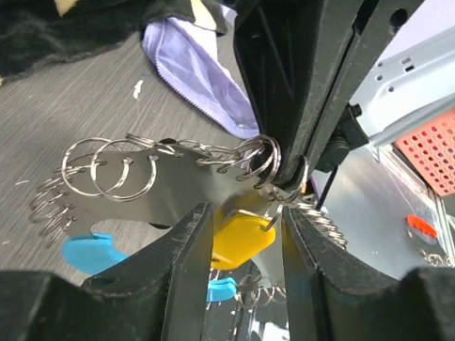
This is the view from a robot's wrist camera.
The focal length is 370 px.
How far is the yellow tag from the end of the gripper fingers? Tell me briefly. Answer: That's about 0.026 m.
